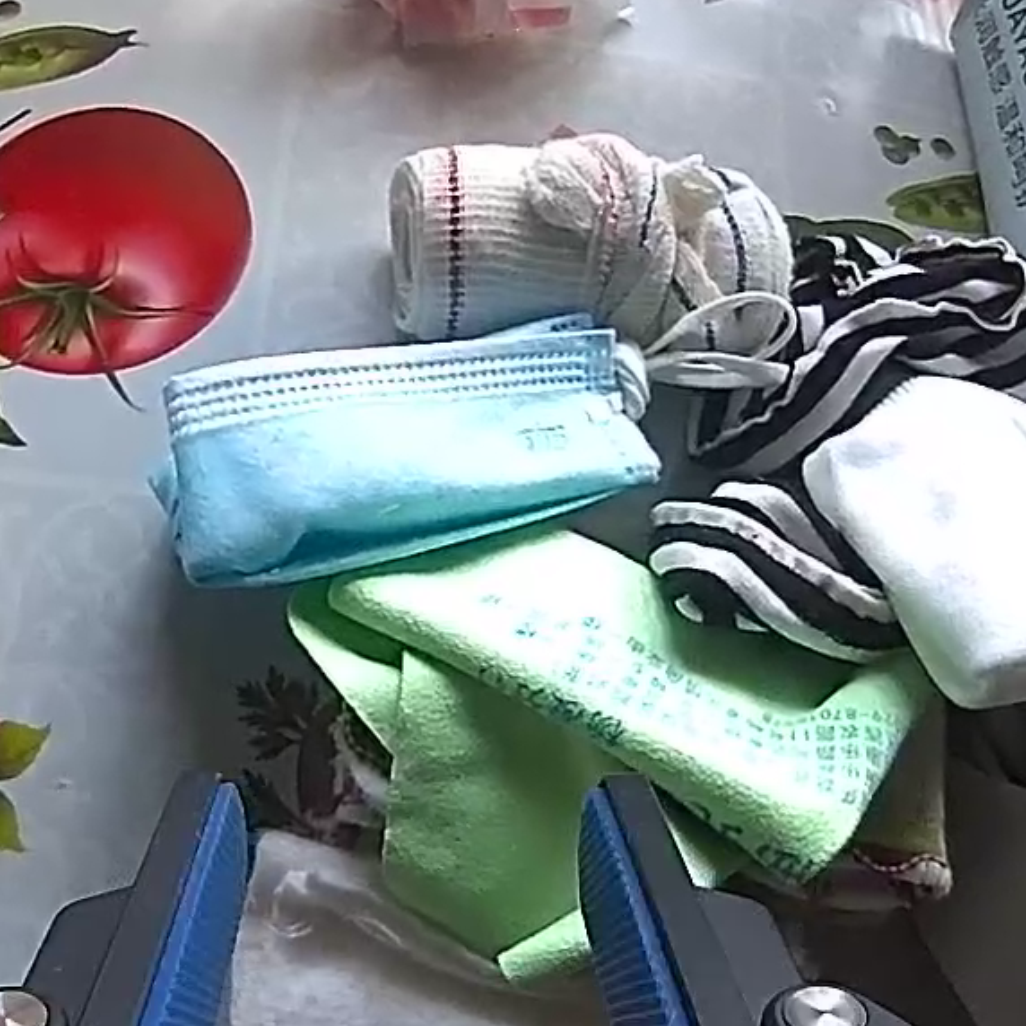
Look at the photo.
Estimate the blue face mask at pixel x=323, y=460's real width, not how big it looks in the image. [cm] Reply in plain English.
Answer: In reality, the blue face mask at pixel x=323, y=460 is 3 centimeters wide.
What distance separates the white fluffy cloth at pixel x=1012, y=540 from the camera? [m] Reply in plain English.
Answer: Seen from the camera, the white fluffy cloth at pixel x=1012, y=540 lies at a depth of 0.16 meters.
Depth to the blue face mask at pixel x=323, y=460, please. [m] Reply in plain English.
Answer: Relative to the camera, the blue face mask at pixel x=323, y=460 sits at a depth of 0.17 meters.
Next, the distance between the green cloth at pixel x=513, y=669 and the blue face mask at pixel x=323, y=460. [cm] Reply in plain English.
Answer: Measured in 3D, the distance from the green cloth at pixel x=513, y=669 to the blue face mask at pixel x=323, y=460 is 4 centimeters.
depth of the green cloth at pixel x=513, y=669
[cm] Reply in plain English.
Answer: The green cloth at pixel x=513, y=669 has a depth from the camera of 16 centimeters.
